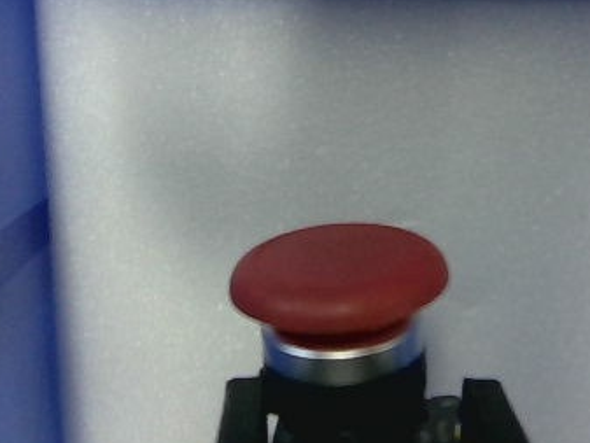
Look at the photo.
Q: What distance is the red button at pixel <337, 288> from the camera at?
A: about 0.143 m
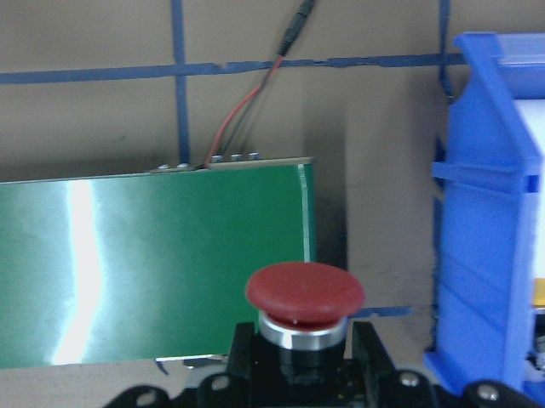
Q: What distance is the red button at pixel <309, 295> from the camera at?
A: about 0.132 m
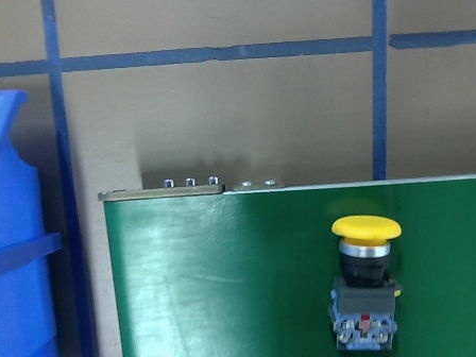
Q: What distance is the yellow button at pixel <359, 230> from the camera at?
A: about 0.297 m
